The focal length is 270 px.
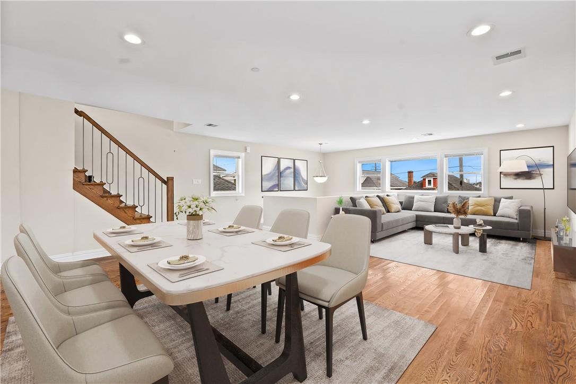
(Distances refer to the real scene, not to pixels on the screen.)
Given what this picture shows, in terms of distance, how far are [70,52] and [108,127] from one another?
2910 millimetres

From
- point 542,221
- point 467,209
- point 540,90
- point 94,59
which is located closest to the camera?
point 94,59

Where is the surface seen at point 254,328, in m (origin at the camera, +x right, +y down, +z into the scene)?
(-0.27, 1.12, 2.20)

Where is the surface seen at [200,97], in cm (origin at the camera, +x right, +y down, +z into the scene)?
(-121, -130, 367)

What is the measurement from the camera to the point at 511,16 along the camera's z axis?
1.89 metres

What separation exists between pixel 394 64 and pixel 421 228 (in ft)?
17.2

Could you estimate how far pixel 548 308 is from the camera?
2494mm

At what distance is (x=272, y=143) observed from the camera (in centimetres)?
749

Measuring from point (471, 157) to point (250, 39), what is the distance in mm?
6598

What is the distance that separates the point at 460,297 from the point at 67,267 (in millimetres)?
3701

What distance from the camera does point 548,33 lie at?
209 cm

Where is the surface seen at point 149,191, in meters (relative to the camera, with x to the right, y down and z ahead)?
(-2.91, -0.01, 5.60)

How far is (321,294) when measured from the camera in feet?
5.57

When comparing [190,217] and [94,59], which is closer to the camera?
[190,217]

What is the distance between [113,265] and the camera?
3.91 meters

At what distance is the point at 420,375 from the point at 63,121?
5.32 metres

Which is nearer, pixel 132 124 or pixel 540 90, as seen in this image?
pixel 540 90

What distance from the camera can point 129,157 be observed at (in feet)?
17.1

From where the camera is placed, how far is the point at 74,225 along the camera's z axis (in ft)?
13.8

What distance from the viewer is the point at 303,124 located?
17.3 ft

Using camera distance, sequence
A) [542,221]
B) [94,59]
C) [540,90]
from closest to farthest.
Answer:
[94,59], [540,90], [542,221]

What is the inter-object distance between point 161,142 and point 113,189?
1.34 meters

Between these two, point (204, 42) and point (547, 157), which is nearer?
point (204, 42)
